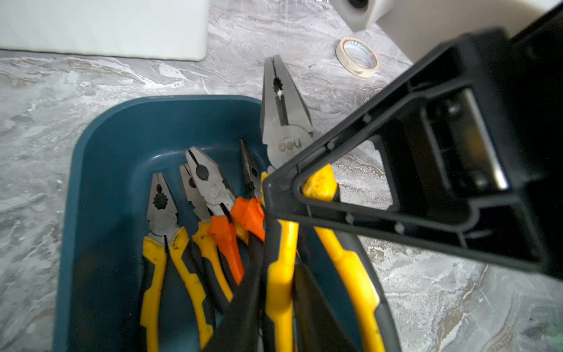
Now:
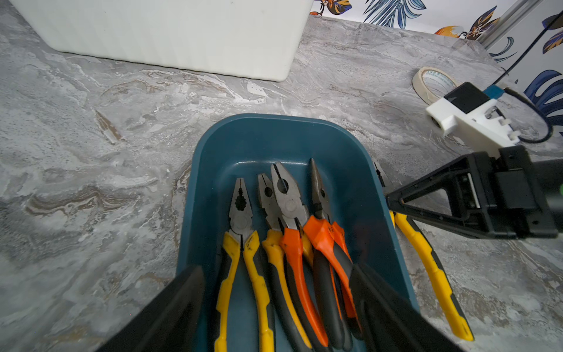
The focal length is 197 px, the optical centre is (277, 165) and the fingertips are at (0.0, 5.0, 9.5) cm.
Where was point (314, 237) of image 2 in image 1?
[242, 219]
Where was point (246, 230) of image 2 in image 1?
[171, 228]
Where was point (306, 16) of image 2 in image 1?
out of view
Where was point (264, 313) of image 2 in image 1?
[199, 309]
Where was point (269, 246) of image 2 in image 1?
[199, 240]
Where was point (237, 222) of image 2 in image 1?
[158, 223]
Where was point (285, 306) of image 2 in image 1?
[222, 296]
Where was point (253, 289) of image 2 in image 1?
[186, 287]
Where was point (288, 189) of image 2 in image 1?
[209, 175]
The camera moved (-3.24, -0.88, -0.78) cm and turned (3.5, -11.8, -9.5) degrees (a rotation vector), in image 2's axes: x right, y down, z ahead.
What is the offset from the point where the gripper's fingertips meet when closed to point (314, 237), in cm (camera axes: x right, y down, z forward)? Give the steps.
Same point in image 1: (242, 219)
Lens distortion: small
Corrected for the turn = (242, 219) rotated by (-3.5, 11.8, 9.5) degrees = (273, 228)
Disparity in x = 273 - 314 = -41 px
Pixels from centre = 273 - 277 = -4 px
Depth = (focal length * move right - pixels from centre * move ahead) / disparity = (197 * (-3.24) - (-4) * (-0.78)) / (-41) = (-638.28 - 3.12) / (-41) = -641.4 / (-41) = 15.6 cm
Right of the camera ~ 3.0 cm
Down from the camera ~ 5.4 cm
From the fingertips = (right, down, depth) - fingertips = (3.0, 5.4, 15.6) - (0.0, 5.0, 9.5) = (3.0, 0.4, 6.1) cm
Between the fingers? no
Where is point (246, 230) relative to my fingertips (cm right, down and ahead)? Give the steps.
Same point in image 1: (171, 228)
Lens distortion: small
Corrected for the turn = (171, 228) rotated by (-3.5, 11.8, 9.5) degrees = (208, 221)
Disparity in x = 208 - 246 = -38 px
Pixels from centre = 208 - 277 = -69 px
Depth = (focal length * move right - pixels from centre * move ahead) / disparity = (197 * (-3.24) - (-69) * (-0.78)) / (-38) = (-638.28 - 53.82) / (-38) = -692.1 / (-38) = 18.2 cm
Right of the camera ~ -2.8 cm
Down from the camera ~ 5.6 cm
From the fingertips = (right, down, depth) - fingertips = (-2.8, 5.6, 18.2) - (0.0, 5.0, 9.5) = (-2.8, 0.6, 8.7) cm
Between the fingers? no
